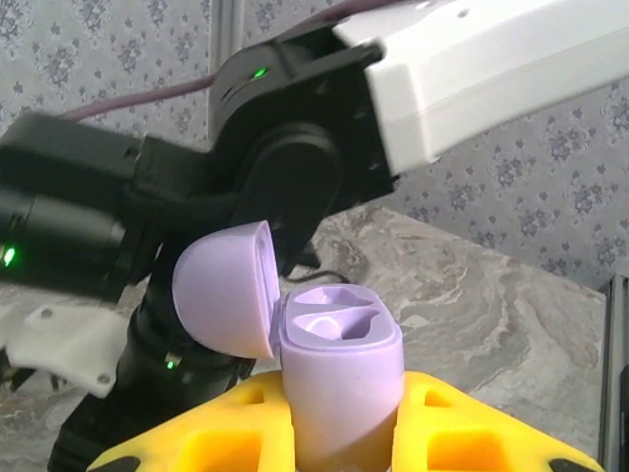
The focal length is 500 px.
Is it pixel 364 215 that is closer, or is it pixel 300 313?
pixel 300 313

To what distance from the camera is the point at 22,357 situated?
248mm

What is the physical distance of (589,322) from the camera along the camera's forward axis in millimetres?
610

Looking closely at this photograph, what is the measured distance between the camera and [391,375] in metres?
0.08

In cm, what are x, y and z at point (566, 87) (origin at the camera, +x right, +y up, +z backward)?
(10.5, 6.2, -19.9)

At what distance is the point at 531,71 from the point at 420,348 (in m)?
0.39

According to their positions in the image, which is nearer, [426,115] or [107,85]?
[426,115]

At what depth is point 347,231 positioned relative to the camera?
71.6 centimetres

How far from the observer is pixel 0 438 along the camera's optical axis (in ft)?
1.28

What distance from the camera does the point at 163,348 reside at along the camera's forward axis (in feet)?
0.76

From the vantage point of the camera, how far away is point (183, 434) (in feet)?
0.23

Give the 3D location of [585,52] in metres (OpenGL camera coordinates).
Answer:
(0.110, 0.074, -0.192)

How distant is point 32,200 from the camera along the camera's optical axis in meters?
0.19

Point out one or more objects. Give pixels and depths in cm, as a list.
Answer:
- lilac charging case (342, 391): 7.4 cm

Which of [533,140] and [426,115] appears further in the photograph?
[533,140]

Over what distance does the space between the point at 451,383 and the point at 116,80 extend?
0.62m

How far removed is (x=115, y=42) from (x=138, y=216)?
61.8cm

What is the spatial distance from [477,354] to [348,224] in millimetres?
277
